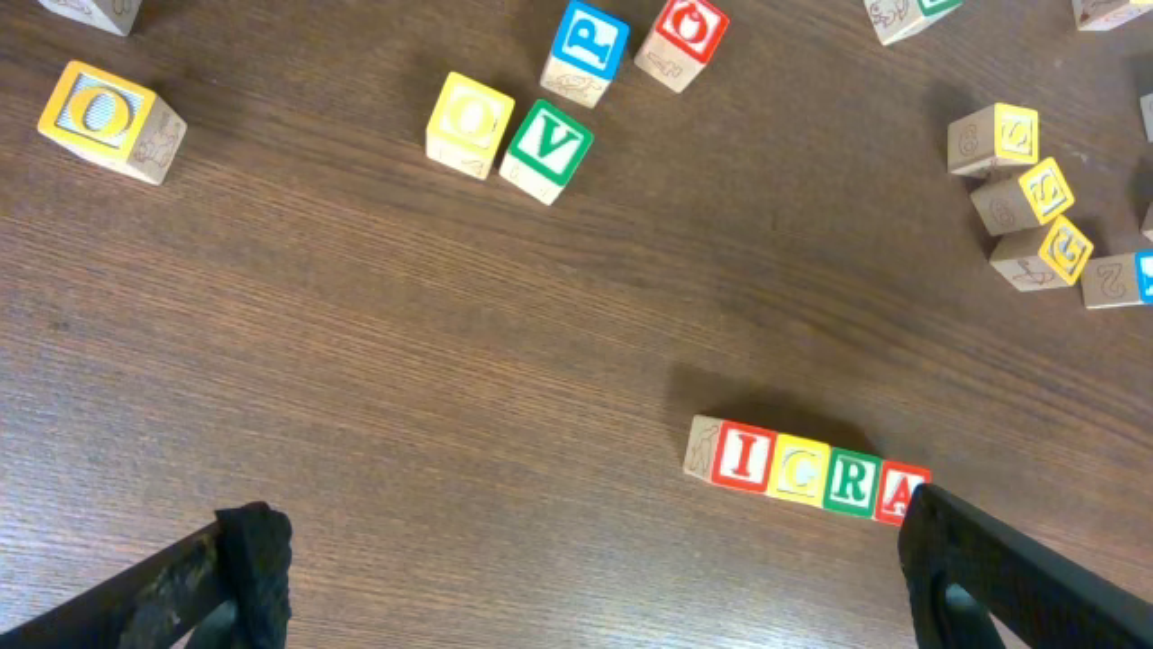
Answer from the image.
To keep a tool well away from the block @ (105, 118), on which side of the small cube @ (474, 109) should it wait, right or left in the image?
right
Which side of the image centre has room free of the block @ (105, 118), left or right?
right
